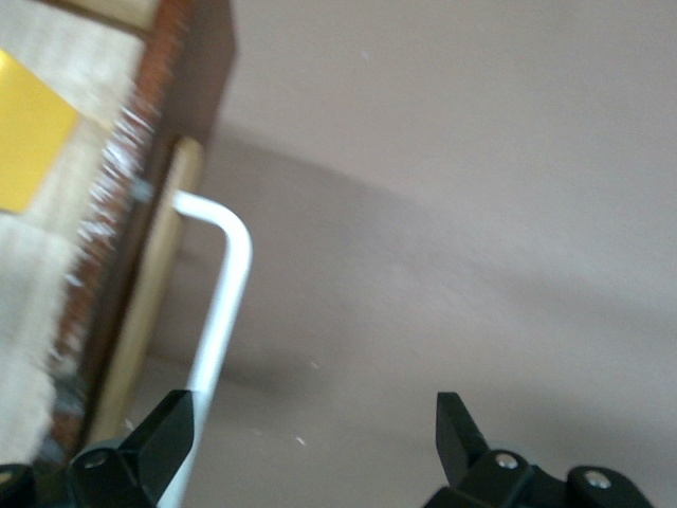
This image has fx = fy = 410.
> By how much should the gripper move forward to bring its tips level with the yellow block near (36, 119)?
0.8 centimetres
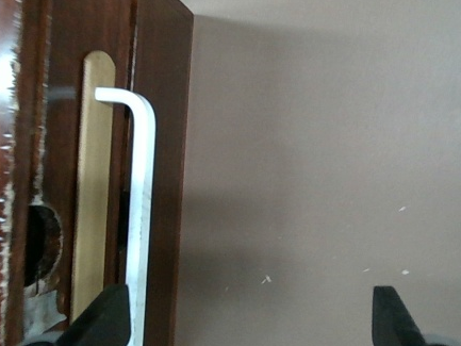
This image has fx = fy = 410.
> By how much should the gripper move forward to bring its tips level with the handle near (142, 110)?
6.7 centimetres
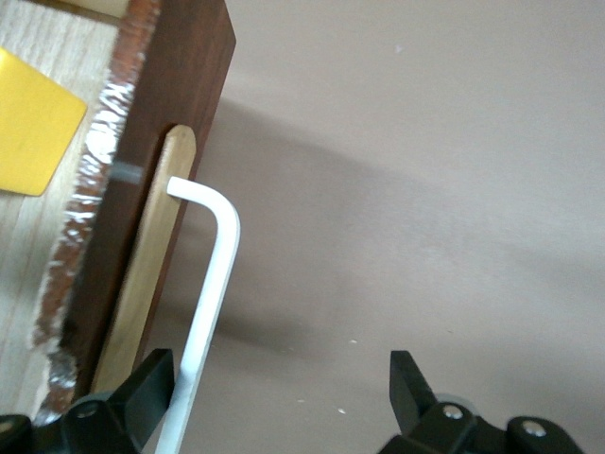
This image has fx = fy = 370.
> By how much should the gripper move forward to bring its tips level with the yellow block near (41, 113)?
2.6 centimetres
